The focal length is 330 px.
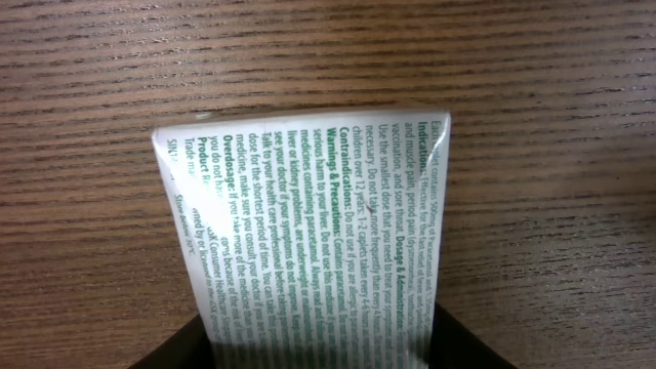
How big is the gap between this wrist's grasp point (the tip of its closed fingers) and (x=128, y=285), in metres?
0.058

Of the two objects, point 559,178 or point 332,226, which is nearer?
point 332,226

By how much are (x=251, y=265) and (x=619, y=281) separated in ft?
0.348

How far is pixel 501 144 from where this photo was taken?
0.275 ft

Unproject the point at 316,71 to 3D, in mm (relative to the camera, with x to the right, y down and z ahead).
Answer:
(-3, -27, 78)

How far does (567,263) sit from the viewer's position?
3.74 inches

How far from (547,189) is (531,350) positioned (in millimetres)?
55

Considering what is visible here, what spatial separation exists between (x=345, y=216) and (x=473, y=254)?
0.051 m

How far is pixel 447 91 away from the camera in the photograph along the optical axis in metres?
0.080

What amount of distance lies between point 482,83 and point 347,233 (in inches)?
1.94

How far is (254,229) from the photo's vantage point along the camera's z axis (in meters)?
0.063

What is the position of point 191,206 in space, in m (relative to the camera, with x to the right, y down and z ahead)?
(-0.026, 0.004, 0.062)

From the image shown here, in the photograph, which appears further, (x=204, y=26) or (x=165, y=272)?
(x=165, y=272)

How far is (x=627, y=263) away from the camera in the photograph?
0.311 ft

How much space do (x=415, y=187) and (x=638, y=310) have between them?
9.4 cm

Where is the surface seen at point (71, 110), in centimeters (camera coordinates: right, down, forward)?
(-6.4, -1.9, 8.2)

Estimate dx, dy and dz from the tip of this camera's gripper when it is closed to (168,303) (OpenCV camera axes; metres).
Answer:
(-0.047, 0.002, 0.004)

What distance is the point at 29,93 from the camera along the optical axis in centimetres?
8.1

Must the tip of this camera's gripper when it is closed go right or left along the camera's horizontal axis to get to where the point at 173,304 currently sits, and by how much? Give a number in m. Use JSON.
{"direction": "left", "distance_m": 0.045}

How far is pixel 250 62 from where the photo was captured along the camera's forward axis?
0.256 ft

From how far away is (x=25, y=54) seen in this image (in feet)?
0.255

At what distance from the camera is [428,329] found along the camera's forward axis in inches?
2.74

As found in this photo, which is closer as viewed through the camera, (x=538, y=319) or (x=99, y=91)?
(x=99, y=91)
